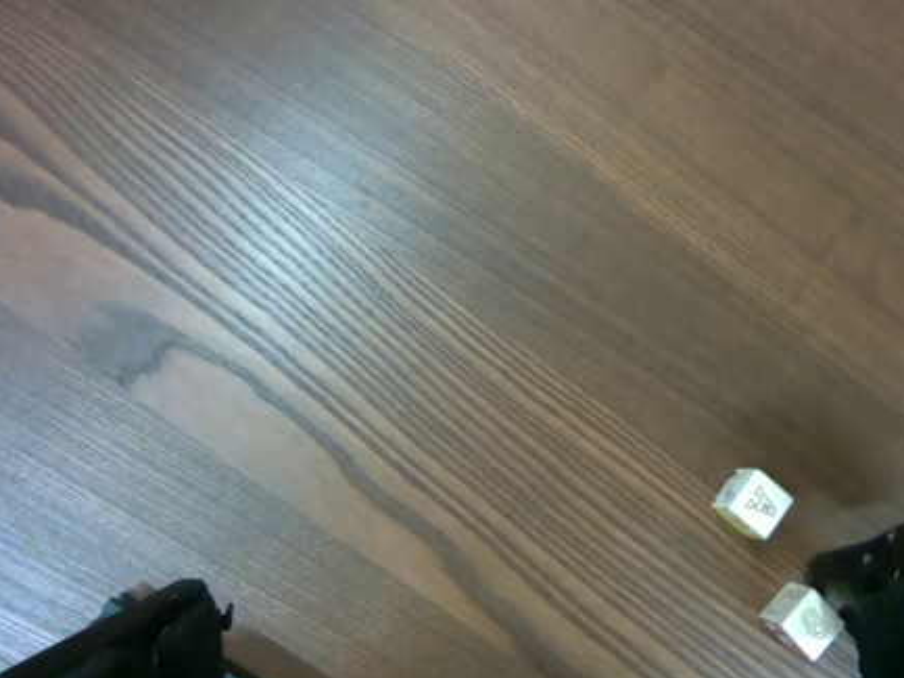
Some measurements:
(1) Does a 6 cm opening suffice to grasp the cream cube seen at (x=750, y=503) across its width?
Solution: Yes
